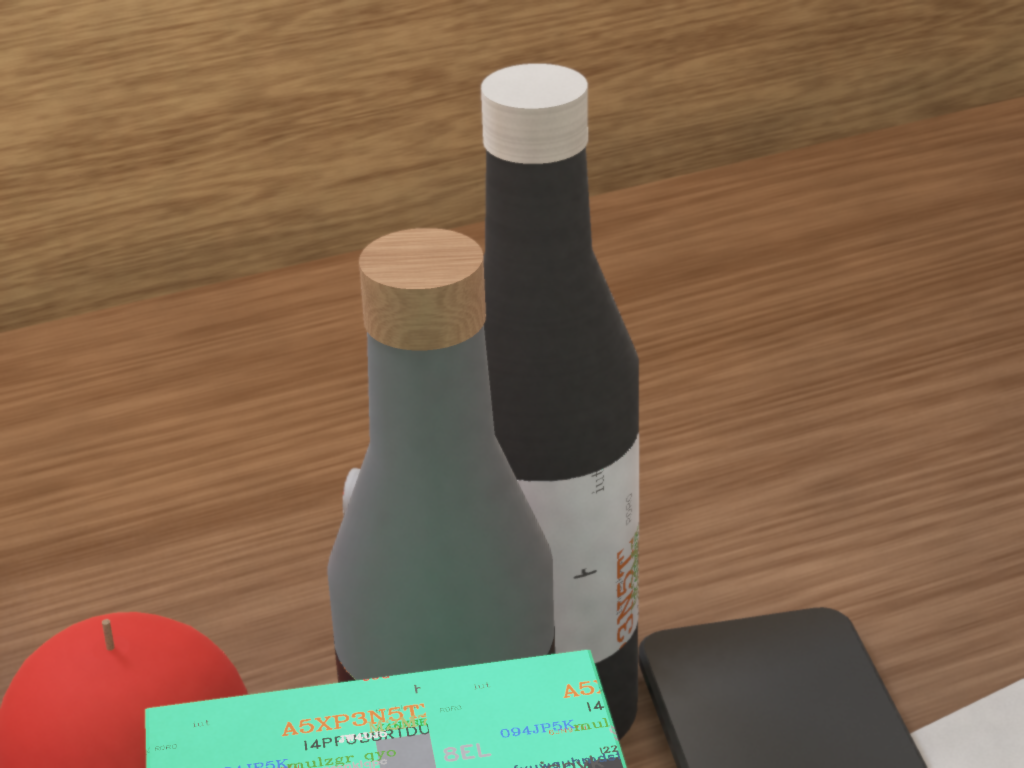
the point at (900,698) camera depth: 69.9 centimetres
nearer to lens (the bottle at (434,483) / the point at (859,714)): The bottle at (434,483)
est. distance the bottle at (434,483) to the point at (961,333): 44.6 centimetres
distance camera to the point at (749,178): 102.6 centimetres
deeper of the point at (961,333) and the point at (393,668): The point at (961,333)
